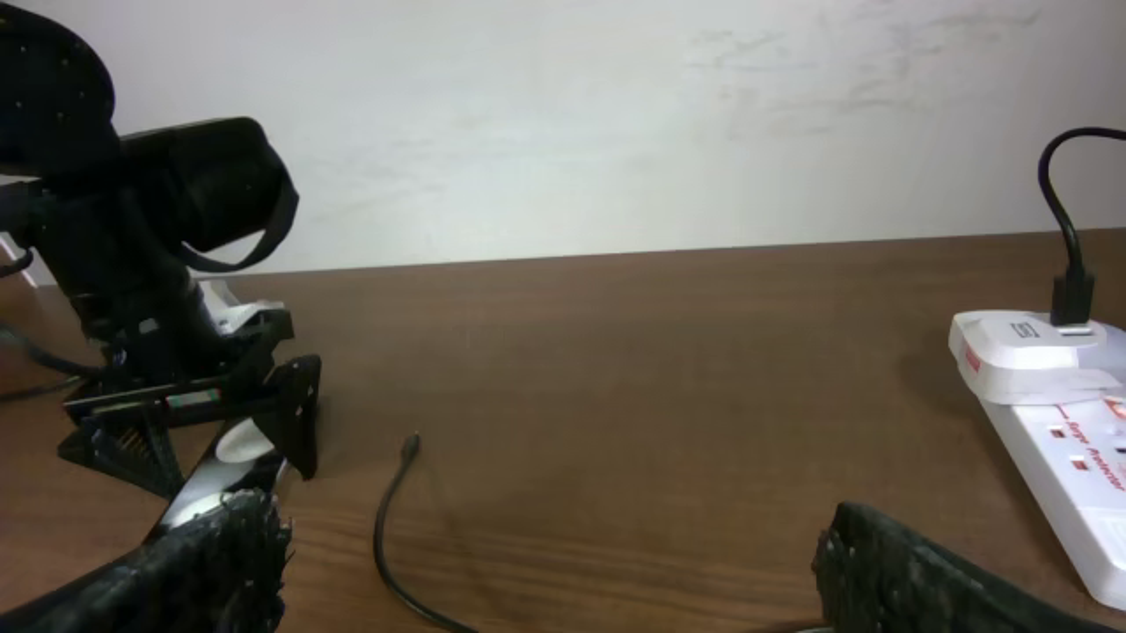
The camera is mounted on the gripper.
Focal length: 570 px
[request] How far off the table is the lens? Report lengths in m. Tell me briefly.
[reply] It's 0.249 m up.
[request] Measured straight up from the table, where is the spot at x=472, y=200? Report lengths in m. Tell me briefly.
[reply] Its height is 0.075 m.
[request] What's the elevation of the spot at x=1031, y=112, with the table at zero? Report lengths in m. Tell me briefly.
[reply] Its height is 0.108 m.
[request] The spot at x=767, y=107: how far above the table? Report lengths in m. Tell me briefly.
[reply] It's 0.138 m up.
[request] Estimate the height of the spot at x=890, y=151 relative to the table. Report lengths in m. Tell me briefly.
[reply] Its height is 0.085 m.
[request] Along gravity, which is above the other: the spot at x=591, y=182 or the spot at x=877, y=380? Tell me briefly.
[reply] It's the spot at x=591, y=182.
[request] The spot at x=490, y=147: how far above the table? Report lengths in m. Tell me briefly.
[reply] Its height is 0.132 m.
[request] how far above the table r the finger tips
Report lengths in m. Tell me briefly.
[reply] The drop is 0.175 m.
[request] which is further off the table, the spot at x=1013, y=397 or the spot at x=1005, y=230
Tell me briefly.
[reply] It's the spot at x=1013, y=397.
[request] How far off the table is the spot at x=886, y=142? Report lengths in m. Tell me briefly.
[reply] It's 0.094 m up.
